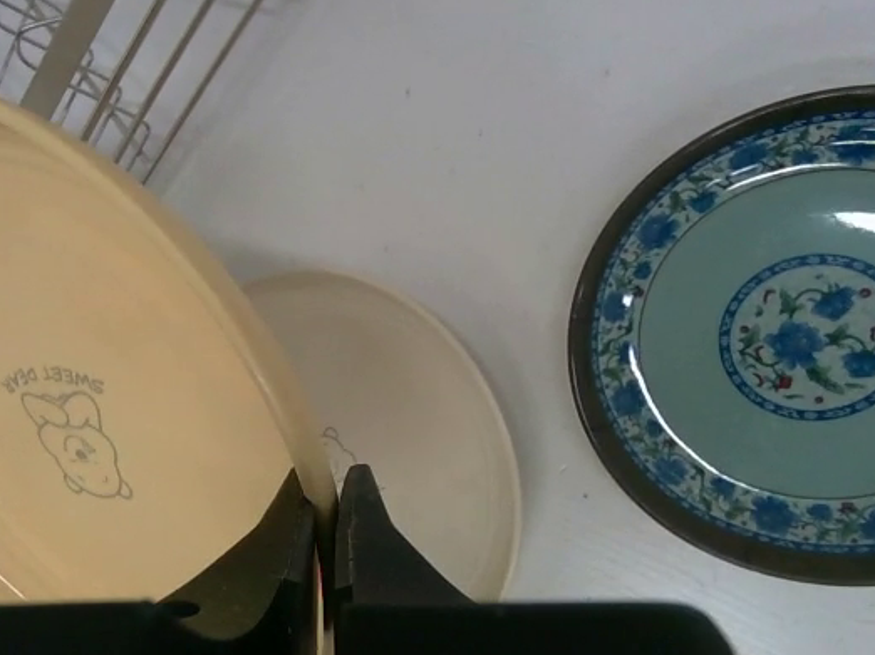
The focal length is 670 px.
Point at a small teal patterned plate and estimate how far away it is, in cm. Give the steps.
Position in the image: (731, 322)
Endpoints: (731, 123), (731, 560)
Size in pixels = 560 - 123 = 437 px
Real size: about 14.1 cm
Distance from the camera = focal length * real size / size in pixels = 670 * 14.1 / 437 = 21.6 cm
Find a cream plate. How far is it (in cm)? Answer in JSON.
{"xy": [64, 412], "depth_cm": 18.5}
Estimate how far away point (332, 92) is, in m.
0.296
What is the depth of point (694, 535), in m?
0.223
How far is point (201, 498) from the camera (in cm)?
17.4
